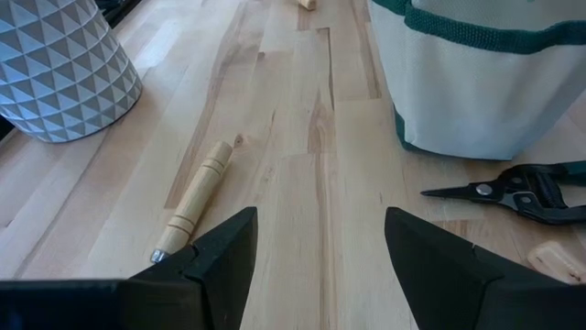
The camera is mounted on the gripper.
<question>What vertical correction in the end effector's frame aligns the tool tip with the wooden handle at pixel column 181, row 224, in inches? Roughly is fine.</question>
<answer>down: 2 in</answer>
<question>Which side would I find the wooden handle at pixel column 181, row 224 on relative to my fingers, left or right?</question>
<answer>left</answer>
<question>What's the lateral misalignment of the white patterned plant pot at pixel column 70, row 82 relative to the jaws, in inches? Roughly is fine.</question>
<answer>left: 8 in</answer>
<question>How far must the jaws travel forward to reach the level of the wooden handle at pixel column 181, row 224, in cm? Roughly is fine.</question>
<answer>7 cm</answer>
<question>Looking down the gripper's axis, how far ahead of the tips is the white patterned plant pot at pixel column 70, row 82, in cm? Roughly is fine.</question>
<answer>18 cm</answer>
